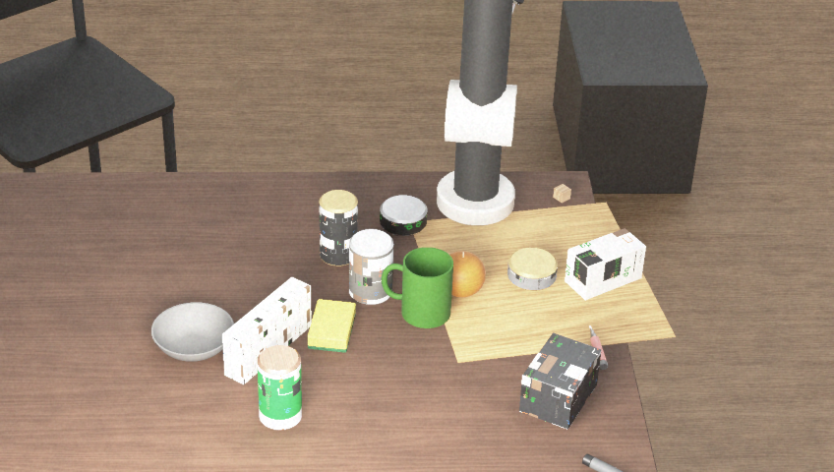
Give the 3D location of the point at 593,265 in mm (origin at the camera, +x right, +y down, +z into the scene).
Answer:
(297, 50, 2694)

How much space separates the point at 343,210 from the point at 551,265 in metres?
0.368

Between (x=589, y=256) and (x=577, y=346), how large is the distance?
0.797ft

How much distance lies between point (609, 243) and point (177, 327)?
744 millimetres

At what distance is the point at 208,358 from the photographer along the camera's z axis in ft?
8.406

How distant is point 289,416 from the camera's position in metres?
2.444

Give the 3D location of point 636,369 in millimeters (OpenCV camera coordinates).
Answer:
(525, 318, 3827)

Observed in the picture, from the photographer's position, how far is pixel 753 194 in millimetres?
4423

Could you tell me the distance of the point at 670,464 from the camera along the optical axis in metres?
3.575

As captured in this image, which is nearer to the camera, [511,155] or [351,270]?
[351,270]

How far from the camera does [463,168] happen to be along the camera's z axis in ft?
9.394

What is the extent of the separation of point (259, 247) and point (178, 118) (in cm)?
189.6

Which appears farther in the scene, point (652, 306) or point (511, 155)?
point (511, 155)

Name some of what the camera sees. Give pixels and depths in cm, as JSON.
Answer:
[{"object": "can", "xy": [403, 215], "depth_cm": 285.3}]

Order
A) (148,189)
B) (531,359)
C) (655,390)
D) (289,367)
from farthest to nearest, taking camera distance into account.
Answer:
1. (655,390)
2. (148,189)
3. (531,359)
4. (289,367)

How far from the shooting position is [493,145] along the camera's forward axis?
111.27 inches

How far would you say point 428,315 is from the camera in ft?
8.677

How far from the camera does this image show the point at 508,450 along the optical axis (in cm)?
243.9
